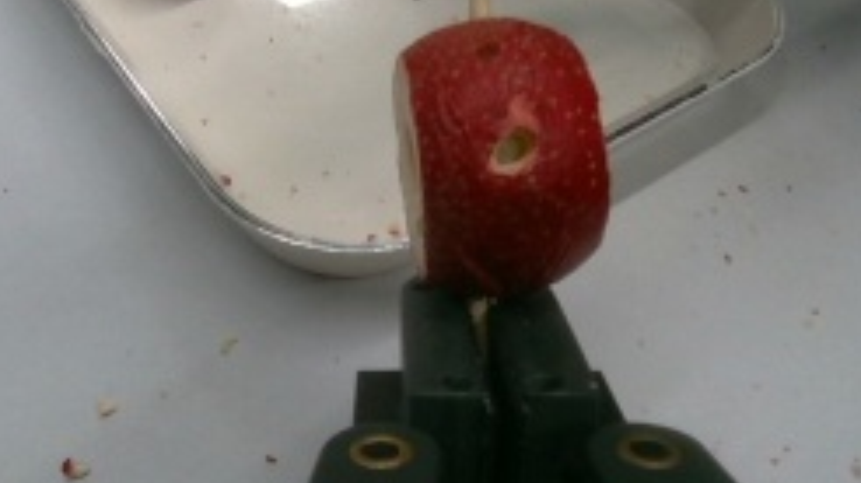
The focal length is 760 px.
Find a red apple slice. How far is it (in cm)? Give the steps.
Pixel: (502, 155)
Edge pixels: (483, 18), (522, 292)
Span in pixels = √((522 - 483)² + (292 - 18)²) = 277 px
Actual span ≈ 3.0 cm
Depth = focal length × actual span / span in pixels = 760 × 3.0 / 277 = 8.2 cm
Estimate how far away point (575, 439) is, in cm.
7.4
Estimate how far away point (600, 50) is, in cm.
19.0
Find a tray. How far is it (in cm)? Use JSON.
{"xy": [250, 54], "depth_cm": 17.4}
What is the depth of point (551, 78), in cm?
7.7
